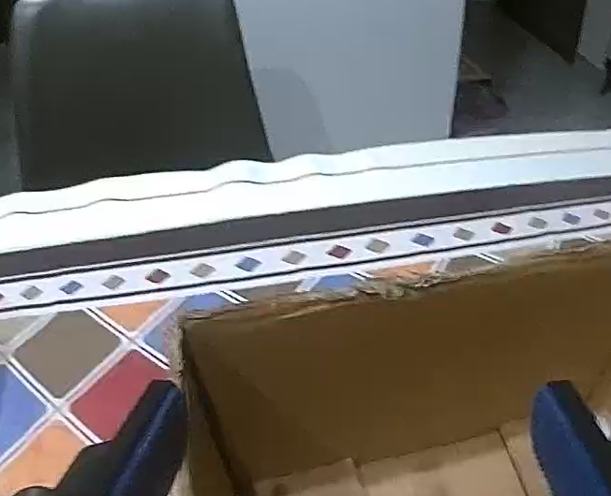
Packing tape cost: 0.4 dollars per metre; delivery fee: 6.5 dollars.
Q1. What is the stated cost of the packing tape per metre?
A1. 0.4 dollars.

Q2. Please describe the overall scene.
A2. An open brown cardboard box with rough, torn edges rests on a table covered by a cloth with colourful diamonds and a striped border. Two dark gripper fingers with blue parts extend into view from the bottom. Beyond the table are a dark, chair-like backrest, a pale grey panel and a dim floor area.

Q3. distance from camera to the table seen at (273, 248)?
A3. 18.6 inches

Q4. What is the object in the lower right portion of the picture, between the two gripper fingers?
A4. An open cardboard box.

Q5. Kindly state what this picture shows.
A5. The picture shows a gripper positioned over an open cardboard box on a table with a colourful diamond-patterned covering.

